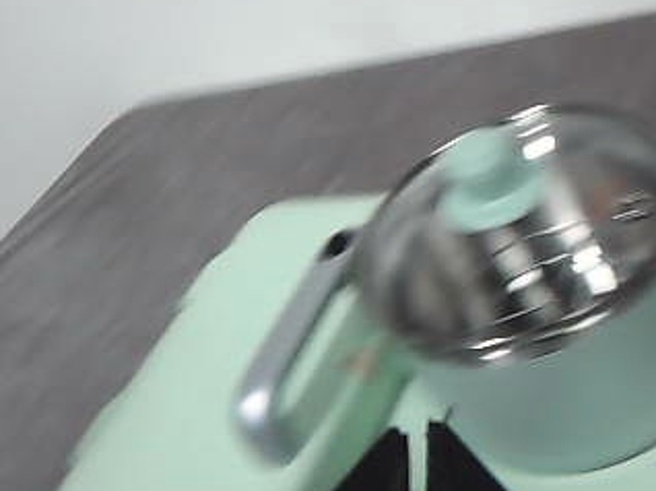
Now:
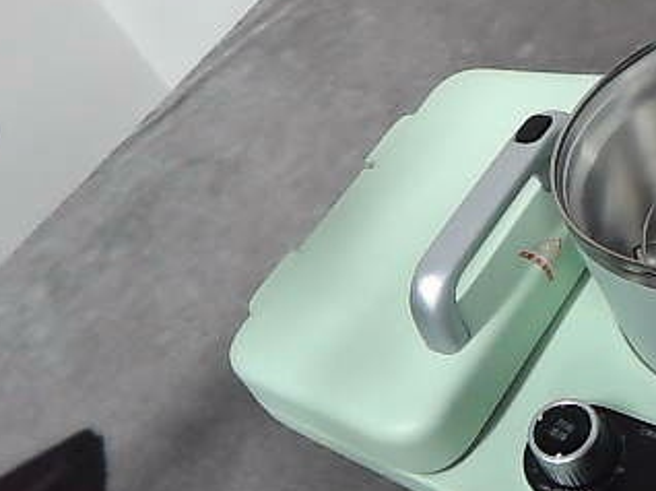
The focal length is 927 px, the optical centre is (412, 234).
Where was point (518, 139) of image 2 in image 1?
[324, 257]
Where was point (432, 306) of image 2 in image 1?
[258, 420]
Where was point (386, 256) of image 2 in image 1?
[211, 388]
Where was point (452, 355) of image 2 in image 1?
[285, 468]
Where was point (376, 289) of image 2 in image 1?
[203, 421]
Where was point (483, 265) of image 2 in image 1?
[306, 376]
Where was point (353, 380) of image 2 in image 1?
out of view
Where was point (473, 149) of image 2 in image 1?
[287, 275]
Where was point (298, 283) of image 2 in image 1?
[121, 429]
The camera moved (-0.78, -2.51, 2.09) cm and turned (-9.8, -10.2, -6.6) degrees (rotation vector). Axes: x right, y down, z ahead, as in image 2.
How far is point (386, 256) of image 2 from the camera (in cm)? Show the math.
Same point in image 1: (211, 388)
Lens distortion: small
Corrected for the turn = (211, 388) rotated by (9.8, 10.2, 6.6) degrees = (374, 212)
Shift in y = 212 - 256 = -44 px
Pixels from centre = 212 - 234 = -22 px
Depth = (focal length * move down - pixels from centre * move ahead) / shift = (927 * (-2.51) - (-22) * 2.09) / (-44) = (-2326.77 - (-45.98)) / (-44) = -2280.79 / (-44) = 51.8 cm
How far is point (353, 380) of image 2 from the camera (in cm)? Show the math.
Same point in image 1: out of view, so can't triangulate
Depth by eye ~ 46.5 cm
